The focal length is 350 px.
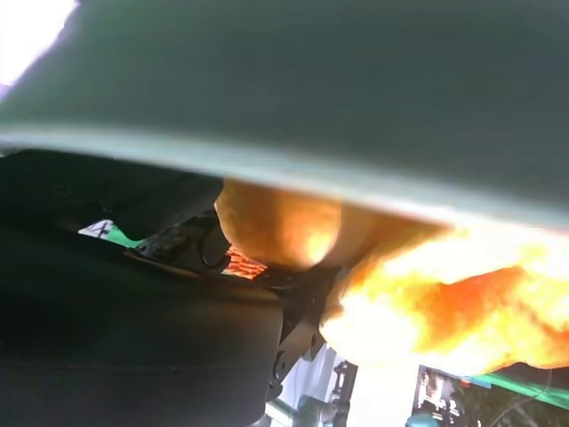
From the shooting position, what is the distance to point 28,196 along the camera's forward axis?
3.02 inches

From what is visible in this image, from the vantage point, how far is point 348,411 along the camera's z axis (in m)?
0.765

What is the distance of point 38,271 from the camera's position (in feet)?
0.212

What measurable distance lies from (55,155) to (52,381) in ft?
0.158

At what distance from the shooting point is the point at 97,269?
0.071 meters

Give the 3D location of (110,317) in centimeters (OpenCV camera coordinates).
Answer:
(-3.6, 2.1, 6.9)

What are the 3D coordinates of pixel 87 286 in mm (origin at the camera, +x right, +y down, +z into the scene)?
(-40, 15, 68)

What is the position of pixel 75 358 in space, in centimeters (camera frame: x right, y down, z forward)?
(-4.1, 2.8, 6.5)

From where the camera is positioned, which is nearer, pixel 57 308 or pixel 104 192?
pixel 57 308

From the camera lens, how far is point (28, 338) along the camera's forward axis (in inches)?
2.40

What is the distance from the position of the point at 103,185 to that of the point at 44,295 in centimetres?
3.0

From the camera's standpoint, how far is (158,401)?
7.6 cm

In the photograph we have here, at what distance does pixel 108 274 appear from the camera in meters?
0.072

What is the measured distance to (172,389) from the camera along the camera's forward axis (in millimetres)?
78

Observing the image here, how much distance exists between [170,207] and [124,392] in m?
0.045

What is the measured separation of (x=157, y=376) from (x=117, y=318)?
0.054 ft

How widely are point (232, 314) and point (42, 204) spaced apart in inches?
2.04

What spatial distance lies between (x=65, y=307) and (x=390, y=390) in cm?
179.0

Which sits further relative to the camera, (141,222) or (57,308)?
(141,222)

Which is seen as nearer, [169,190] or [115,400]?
[115,400]

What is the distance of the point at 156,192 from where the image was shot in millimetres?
91
